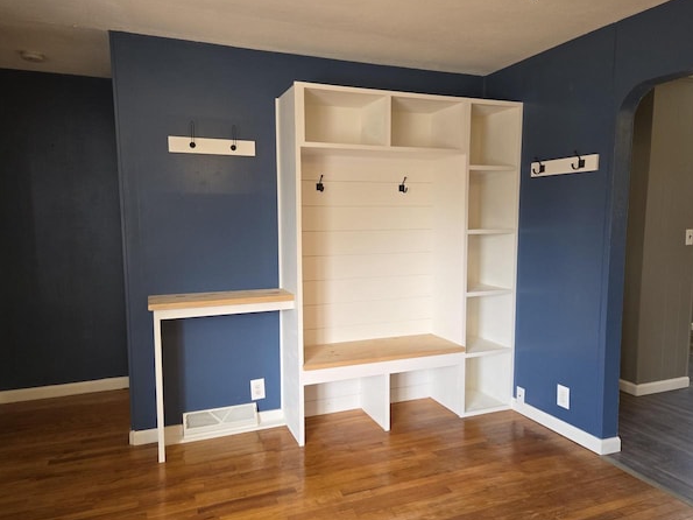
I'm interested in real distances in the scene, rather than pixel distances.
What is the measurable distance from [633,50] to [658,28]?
0.50 feet

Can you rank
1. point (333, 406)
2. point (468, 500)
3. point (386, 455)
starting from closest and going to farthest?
point (468, 500) → point (386, 455) → point (333, 406)

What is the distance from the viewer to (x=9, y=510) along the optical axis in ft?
7.67

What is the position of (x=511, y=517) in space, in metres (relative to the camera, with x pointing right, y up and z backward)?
(0.77, -1.19, -2.27)

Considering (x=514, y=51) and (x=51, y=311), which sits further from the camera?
(x=51, y=311)

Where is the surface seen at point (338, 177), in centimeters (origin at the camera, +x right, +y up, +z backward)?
(-5, 55, -332)

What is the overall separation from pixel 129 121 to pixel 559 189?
2.62 m

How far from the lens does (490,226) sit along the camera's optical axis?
11.9 feet

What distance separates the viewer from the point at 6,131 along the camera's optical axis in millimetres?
3590

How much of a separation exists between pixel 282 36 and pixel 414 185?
4.33ft

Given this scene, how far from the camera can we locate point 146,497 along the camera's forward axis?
8.03 feet

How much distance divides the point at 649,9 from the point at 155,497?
3.47 meters

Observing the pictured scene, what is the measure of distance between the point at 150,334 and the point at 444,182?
2.17 meters

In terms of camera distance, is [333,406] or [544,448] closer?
[544,448]

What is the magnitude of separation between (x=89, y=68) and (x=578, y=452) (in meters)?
4.09

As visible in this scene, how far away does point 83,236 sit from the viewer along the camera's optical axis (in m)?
3.83

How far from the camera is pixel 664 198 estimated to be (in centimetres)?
375

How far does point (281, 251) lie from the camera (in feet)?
10.5

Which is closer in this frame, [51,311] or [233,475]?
[233,475]

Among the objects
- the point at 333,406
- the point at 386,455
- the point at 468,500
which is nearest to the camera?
the point at 468,500

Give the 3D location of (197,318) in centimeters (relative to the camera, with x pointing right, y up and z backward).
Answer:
(-93, -37, -310)

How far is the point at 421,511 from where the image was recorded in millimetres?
2322

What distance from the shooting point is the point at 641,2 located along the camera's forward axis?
2.42 meters
